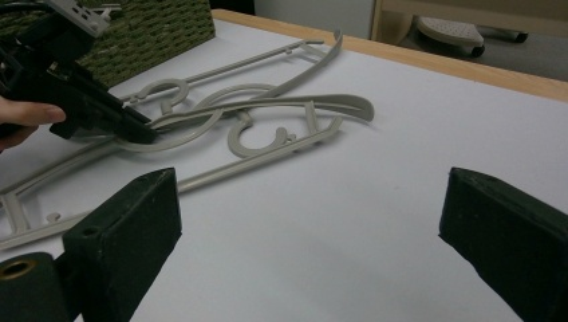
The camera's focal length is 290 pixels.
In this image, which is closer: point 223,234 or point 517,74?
point 223,234

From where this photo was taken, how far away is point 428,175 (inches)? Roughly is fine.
around 10 inches

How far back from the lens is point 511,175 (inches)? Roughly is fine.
around 10 inches

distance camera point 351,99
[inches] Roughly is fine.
around 13 inches

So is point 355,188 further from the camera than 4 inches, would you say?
yes

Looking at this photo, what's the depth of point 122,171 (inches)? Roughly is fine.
around 12 inches

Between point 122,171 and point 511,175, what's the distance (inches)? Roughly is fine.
around 15 inches

